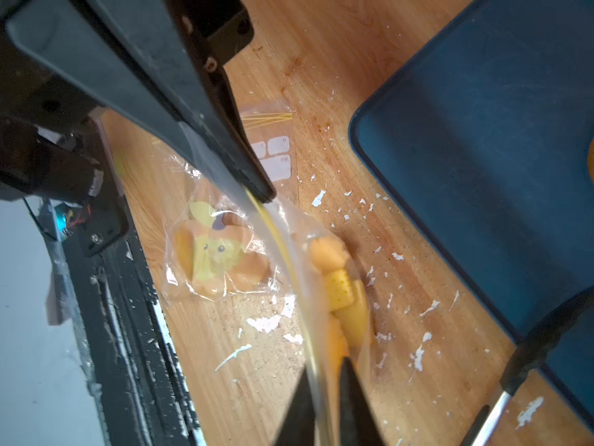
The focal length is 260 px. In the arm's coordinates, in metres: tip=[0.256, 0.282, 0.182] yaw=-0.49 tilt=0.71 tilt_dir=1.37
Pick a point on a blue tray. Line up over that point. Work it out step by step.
Blue tray: pixel (471, 135)
Where the gripper would land: (330, 373)
Error right in the image ≈ 0.104 m
Error up in the image ≈ 0.164 m
Image right, in the arm's axes = (cos(yaw), sin(yaw)) = (cos(-0.49), sin(-0.49)) = (0.882, -0.471)
Image up, in the arm's axes = (-sin(yaw), cos(yaw)) = (0.471, 0.882)
Move = error right × image right + error up × image up = 0.104 × (0.882, -0.471) + 0.164 × (0.471, 0.882) = (0.169, 0.096) m
Goal = tip + move = (0.256, 0.282) + (0.169, 0.096) = (0.425, 0.378) m
Length of the move = √(0.169² + 0.096²) = 0.194 m
Already lined up (within 0.02 m)? 0.194 ≥ 0.02, so no
